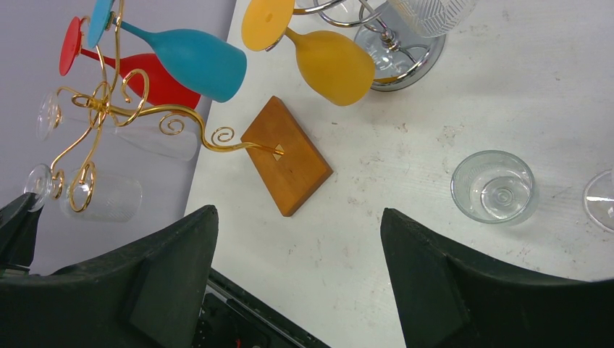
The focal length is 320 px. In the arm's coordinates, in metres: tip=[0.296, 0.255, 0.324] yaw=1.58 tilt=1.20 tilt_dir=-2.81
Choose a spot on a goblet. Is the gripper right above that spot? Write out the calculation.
Goblet: at (169, 92)
Spot straight below the gripper: (462, 230)
Offset right in the image: about -0.342 m
Offset up in the image: about 0.207 m
Image right, in the arm's axes = (cos(yaw), sin(yaw)) = (cos(1.58), sin(1.58)) = (-0.009, 1.000)
Image up, in the arm's axes = (-sin(yaw), cos(yaw)) = (-1.000, -0.009)
Move = offset right * image right + offset up * image up = -0.342 * (-0.009, 1.000) + 0.207 * (-1.000, -0.009) = (-0.204, -0.344) m
Target = tip + move = (0.296, 0.255) + (-0.204, -0.344) = (0.092, -0.089) m
Distance to move = sqrt((-0.204)^2 + (-0.344)^2) = 0.400 m
Lined up (within 0.02 m)? 0.400 >= 0.02, so no
